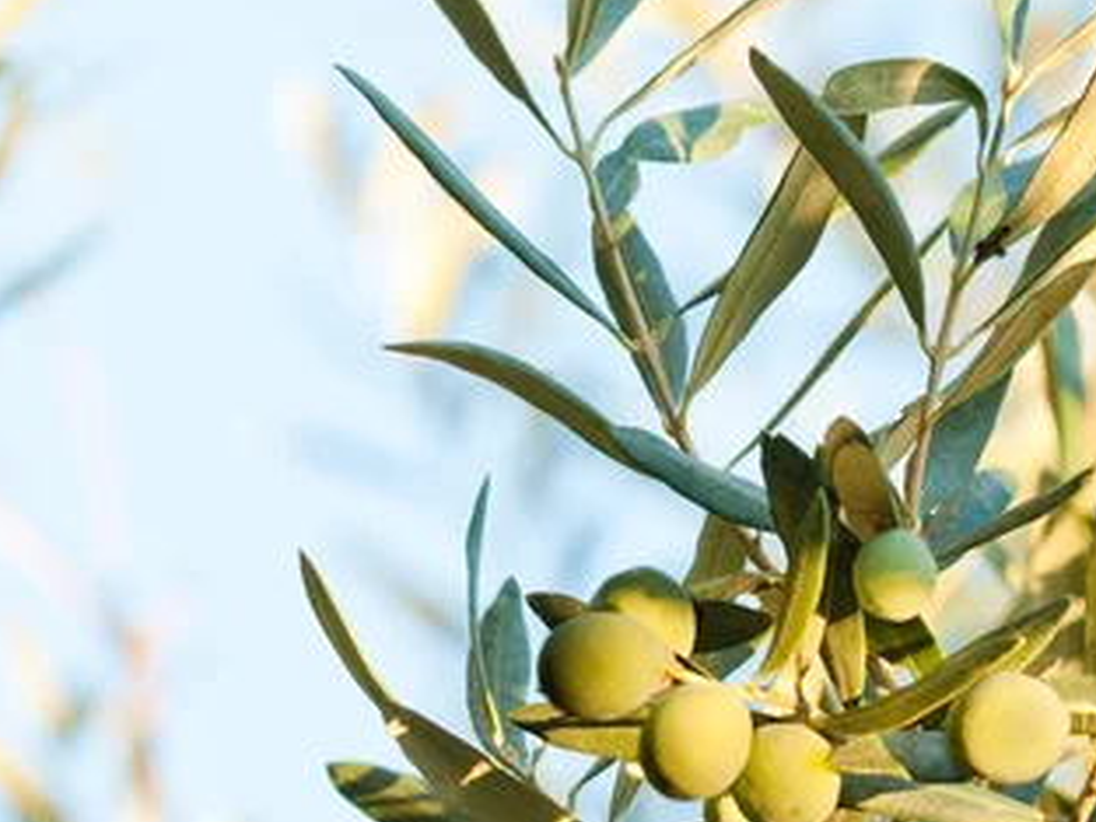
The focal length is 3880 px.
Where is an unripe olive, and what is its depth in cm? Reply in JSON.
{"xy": [604, 666], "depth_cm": 45.5}
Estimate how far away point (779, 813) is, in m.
0.46
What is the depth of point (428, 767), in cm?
48.4
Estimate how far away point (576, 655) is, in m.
0.46
